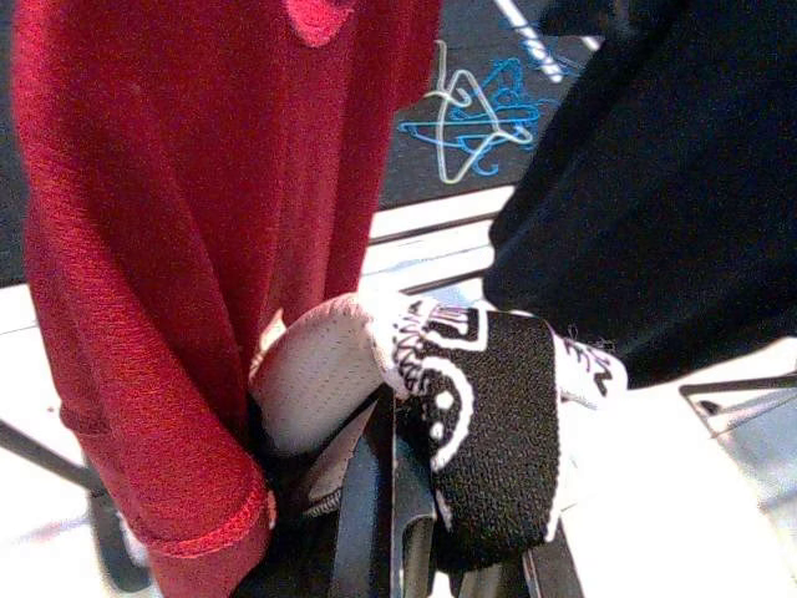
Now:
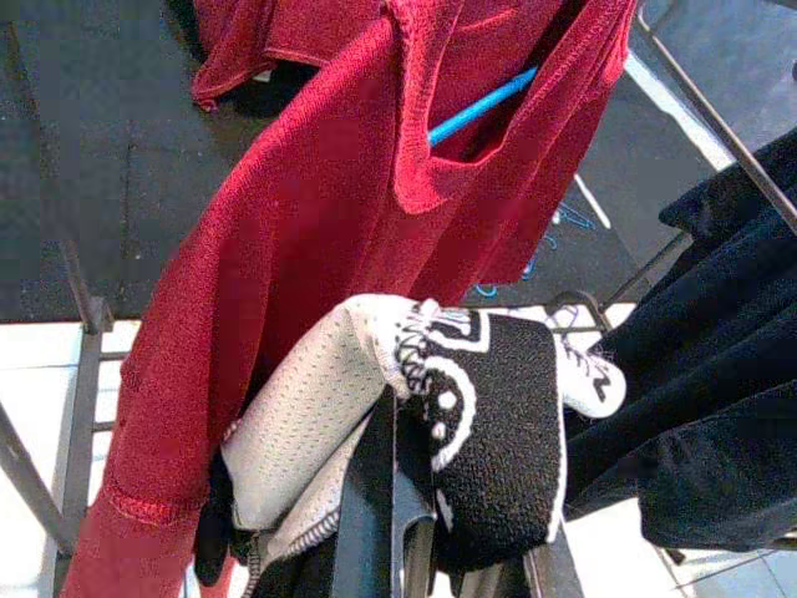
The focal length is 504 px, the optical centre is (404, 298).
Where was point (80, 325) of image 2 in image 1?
hidden
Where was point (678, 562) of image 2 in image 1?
[712, 411]
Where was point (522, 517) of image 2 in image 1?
on the gripper
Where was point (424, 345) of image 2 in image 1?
moved
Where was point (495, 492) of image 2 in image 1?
on the gripper
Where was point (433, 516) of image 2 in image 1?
on the gripper
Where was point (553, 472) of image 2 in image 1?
on the gripper
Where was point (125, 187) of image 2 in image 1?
hidden
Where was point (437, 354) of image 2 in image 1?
moved
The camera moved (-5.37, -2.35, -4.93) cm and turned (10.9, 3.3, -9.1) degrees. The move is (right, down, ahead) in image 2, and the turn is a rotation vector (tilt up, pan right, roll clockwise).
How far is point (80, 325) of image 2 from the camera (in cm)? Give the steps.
Same point in image 1: hidden, so can't triangulate
Depth: about 84.7 cm
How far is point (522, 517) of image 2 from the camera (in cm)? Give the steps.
Same point in image 1: it moves with the camera, so can't triangulate
Depth: about 6.3 cm
